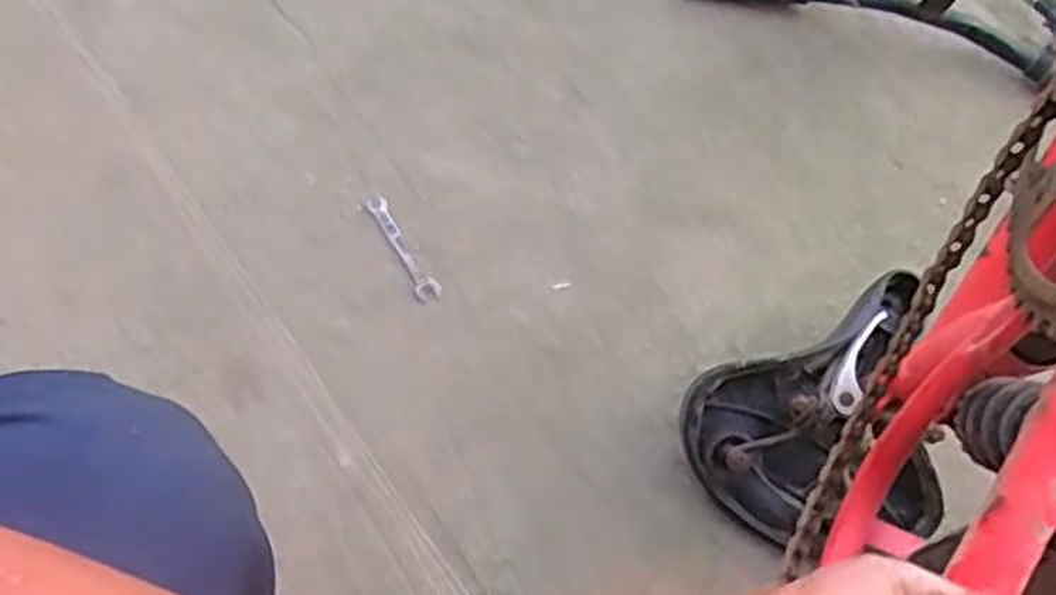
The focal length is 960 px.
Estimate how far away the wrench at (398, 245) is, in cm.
89.4
